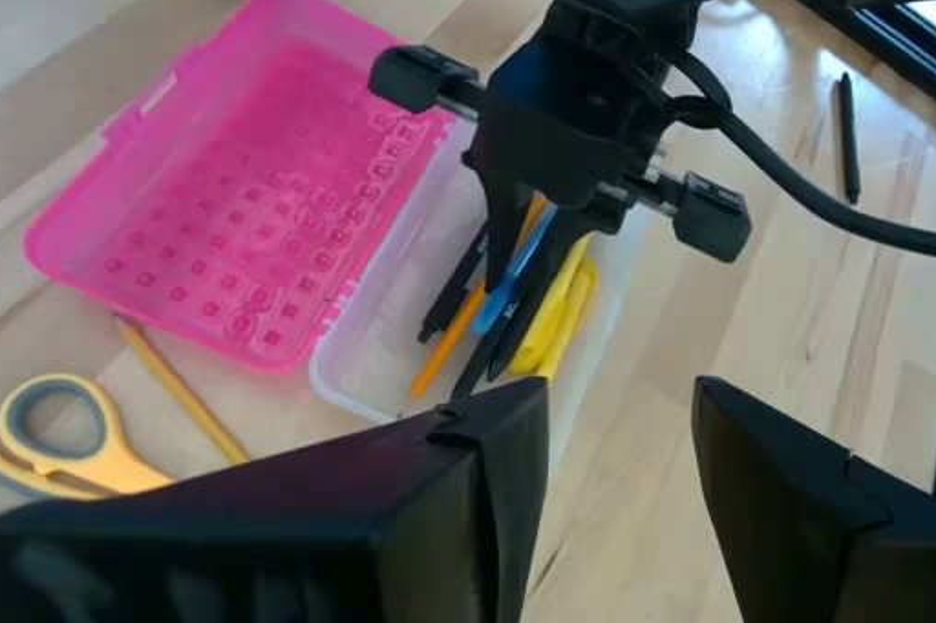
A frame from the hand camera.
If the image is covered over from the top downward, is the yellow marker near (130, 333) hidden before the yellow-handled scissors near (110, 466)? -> Yes.
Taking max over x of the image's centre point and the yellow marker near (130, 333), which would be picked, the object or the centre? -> The centre.
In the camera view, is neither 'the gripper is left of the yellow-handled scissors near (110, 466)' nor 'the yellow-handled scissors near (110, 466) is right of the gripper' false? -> No.
